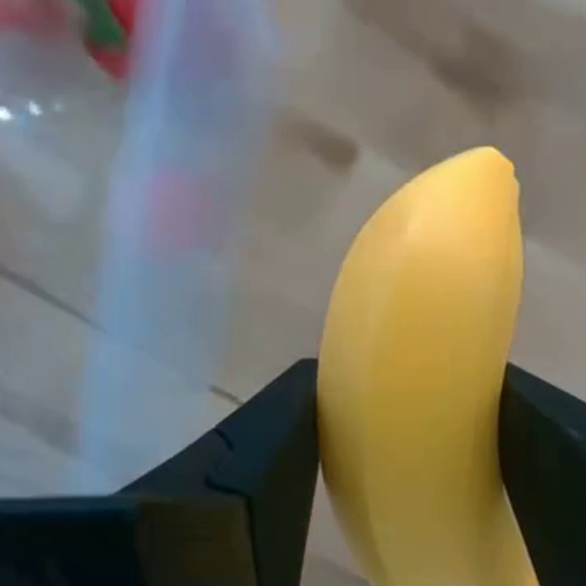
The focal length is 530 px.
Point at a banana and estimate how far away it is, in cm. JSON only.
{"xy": [421, 317], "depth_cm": 8.6}
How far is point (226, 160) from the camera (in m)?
0.16
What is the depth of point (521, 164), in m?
0.15
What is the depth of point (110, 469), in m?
0.18
